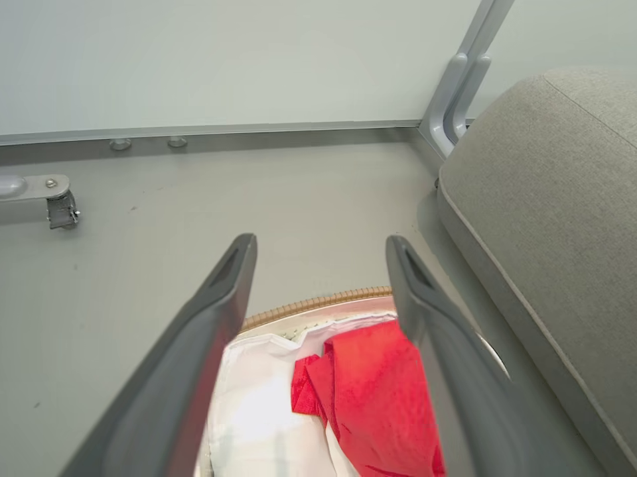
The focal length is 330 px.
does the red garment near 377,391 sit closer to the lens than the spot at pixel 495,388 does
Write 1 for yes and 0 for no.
0
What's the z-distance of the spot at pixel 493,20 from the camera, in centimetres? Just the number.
64.9
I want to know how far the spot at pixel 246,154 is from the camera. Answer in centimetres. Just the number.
74.2
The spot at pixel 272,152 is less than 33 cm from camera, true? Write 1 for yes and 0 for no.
0
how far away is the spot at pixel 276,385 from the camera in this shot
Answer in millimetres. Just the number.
393
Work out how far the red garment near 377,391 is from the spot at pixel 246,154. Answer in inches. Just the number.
23.1
